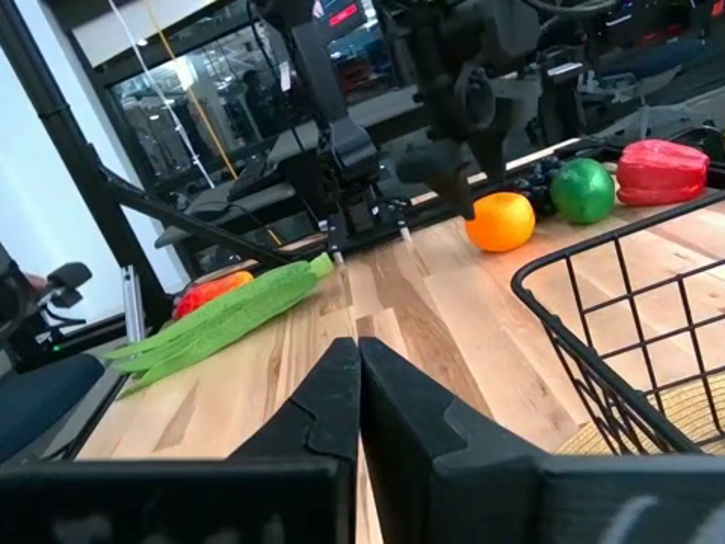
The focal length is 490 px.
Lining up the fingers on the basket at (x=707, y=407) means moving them 22.0 cm right and 11.9 cm down.
